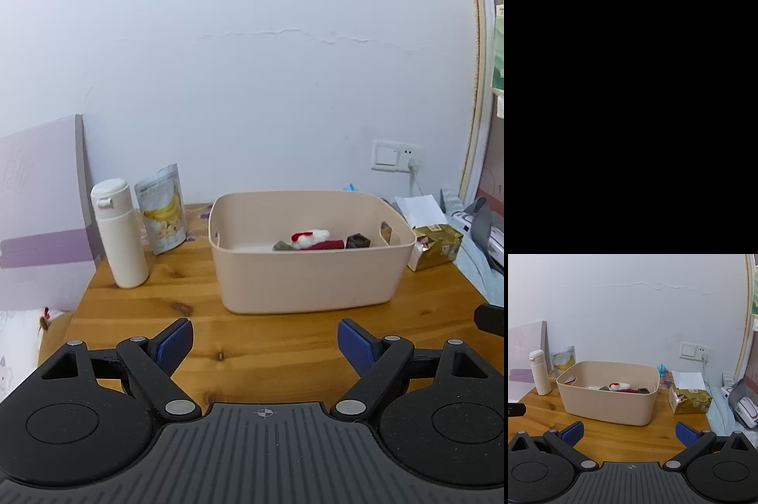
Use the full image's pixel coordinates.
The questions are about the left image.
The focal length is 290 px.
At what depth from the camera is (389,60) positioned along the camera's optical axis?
591mm

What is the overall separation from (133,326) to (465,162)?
1.074 meters

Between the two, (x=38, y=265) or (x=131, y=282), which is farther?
(x=38, y=265)

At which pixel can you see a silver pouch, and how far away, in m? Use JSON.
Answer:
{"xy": [164, 210], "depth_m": 0.541}

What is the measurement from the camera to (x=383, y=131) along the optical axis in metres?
0.705

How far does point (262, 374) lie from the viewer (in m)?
0.330

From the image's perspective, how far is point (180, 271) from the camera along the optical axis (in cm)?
51.0

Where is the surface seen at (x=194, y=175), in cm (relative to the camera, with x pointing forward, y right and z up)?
(72.9, -15.0, 19.8)

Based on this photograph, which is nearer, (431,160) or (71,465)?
(71,465)

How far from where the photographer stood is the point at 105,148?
65.5cm

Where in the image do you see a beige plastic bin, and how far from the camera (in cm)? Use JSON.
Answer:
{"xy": [308, 271], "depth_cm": 35.5}

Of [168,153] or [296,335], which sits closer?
[296,335]

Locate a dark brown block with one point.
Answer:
(358, 241)

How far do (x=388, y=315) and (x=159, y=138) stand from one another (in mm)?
643

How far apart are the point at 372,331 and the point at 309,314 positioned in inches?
3.81

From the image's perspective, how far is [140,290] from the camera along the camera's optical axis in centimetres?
46.6

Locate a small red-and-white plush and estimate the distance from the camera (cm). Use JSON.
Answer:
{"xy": [311, 239], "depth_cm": 50.0}

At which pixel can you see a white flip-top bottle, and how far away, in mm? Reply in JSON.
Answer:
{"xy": [120, 232], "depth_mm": 414}

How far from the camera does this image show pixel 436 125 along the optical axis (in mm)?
697

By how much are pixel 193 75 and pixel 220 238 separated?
421 millimetres

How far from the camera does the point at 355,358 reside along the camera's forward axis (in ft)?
0.370

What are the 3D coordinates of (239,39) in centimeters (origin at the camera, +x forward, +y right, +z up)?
(55.3, -3.5, 50.4)
